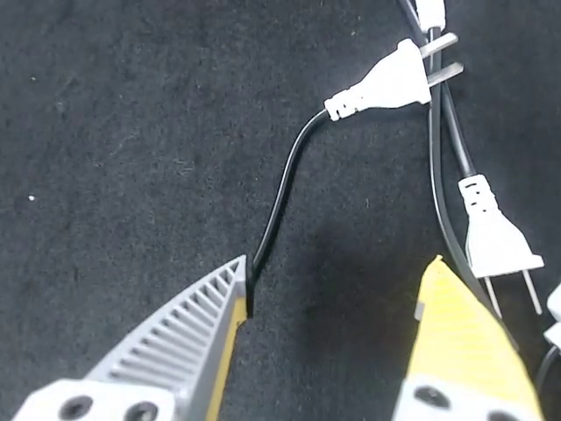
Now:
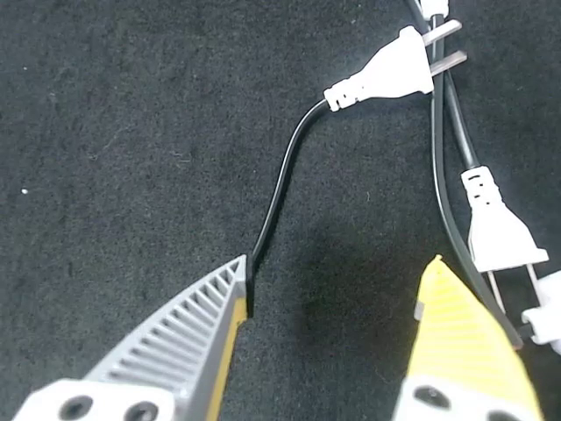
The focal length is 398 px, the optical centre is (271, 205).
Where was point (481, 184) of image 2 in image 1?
[478, 192]
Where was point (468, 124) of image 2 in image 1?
[465, 134]
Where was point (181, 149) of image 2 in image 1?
[185, 157]
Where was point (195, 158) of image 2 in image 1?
[198, 166]
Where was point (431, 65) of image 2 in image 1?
[429, 76]
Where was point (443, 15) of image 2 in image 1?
[440, 28]
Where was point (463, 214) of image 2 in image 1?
[460, 221]
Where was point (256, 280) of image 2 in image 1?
[257, 285]
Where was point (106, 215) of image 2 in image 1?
[111, 221]
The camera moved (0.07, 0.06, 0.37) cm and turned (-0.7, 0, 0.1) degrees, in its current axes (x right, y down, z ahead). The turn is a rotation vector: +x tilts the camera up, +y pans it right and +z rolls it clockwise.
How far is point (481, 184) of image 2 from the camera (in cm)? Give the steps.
Same point in image 1: (478, 192)
Lens distortion: small
Without the rotation = (478, 192) rotated by (0.7, 0, -0.1) degrees = (478, 187)
Parallax in x = 478 − 481 = -3 px, too small to triangulate
Depth ≈ 14.8 cm
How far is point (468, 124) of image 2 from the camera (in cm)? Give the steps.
Same point in image 1: (465, 134)
Lens distortion: small
Without the rotation = (465, 134) rotated by (0.7, 0, -0.1) degrees = (465, 129)
Parallax in y = 129 − 124 = 5 px, too small to triangulate
Depth ≈ 15.8 cm
